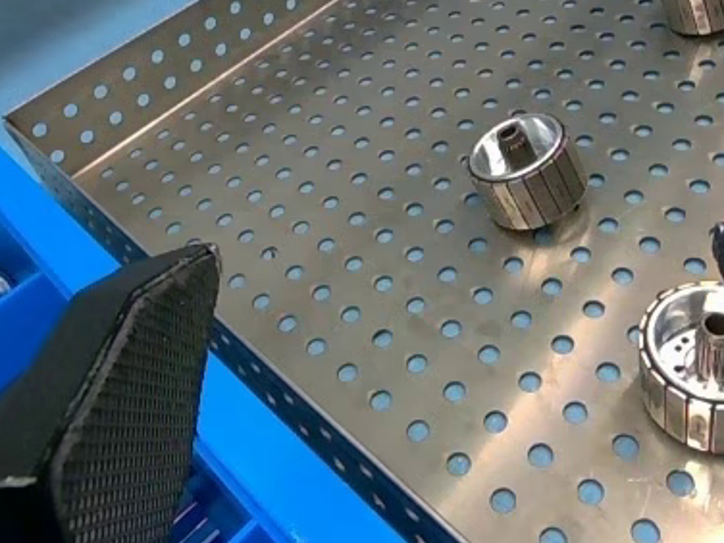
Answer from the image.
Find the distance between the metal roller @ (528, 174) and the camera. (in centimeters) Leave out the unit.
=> 23.7
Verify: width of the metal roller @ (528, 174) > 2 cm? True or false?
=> True.
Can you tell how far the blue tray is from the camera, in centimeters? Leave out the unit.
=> 13.4
